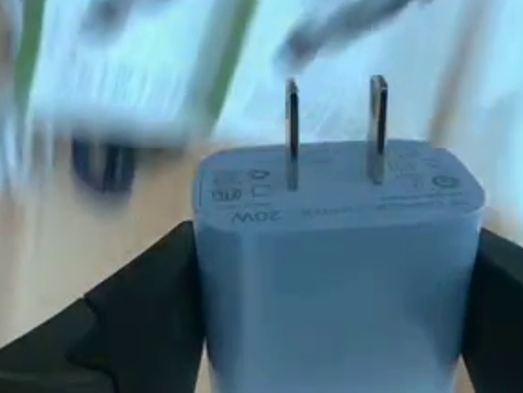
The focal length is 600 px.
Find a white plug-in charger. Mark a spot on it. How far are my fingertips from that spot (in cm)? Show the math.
Where the fingertips would meet: at (342, 258), depth ~ 10.9 cm
White plug-in charger: at (341, 220), depth ~ 7.9 cm
Ahead = object depth - fingertip depth = 7.9 - 10.9 = -3.0 cm
Right of the fingertips ~ -0.3 cm
Down from the fingertips ~ -1.0 cm
Straight-line distance = sqrt(ahead**2 + right**2 + down**2) = sqrt((-3.0)**2 + (-0.3)**2 + (-1.0)**2) = 3.2 cm
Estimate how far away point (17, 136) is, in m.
0.23
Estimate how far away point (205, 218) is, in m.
0.08
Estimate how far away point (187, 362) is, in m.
0.09
